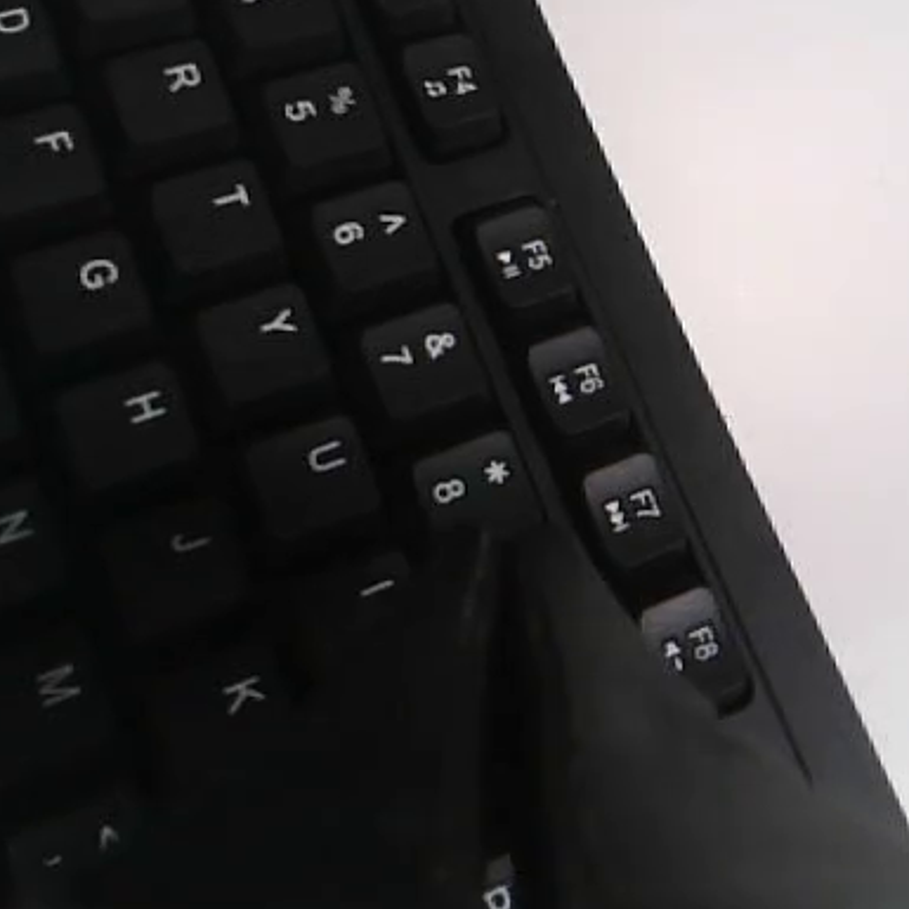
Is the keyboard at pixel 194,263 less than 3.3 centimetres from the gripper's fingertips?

No

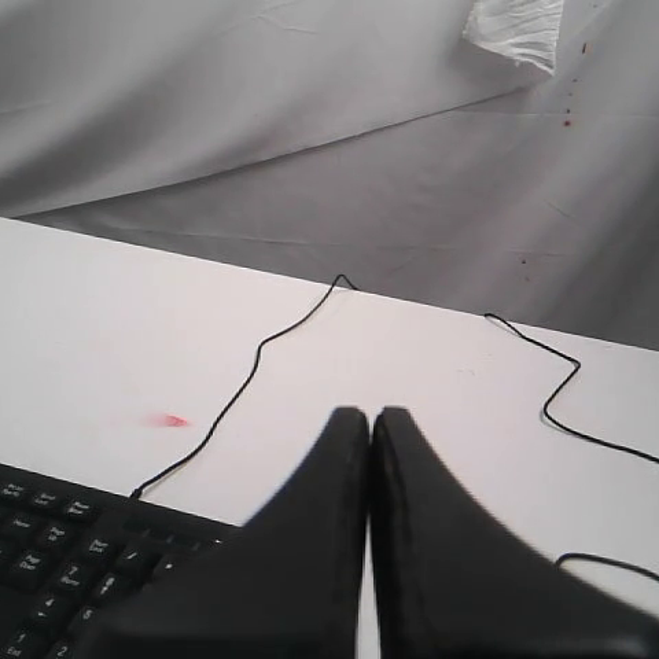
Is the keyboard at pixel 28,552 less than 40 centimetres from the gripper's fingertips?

Yes

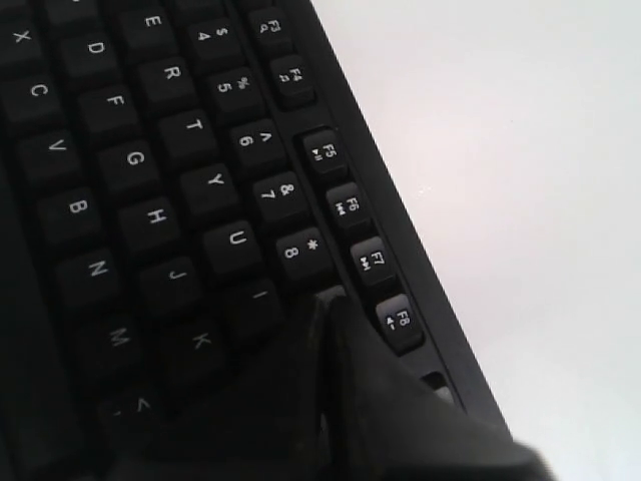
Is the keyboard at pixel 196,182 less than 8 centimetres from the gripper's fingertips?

Yes

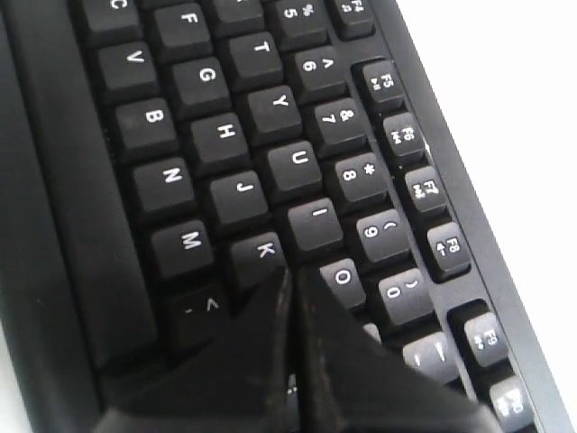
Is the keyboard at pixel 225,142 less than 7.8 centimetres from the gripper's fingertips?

Yes

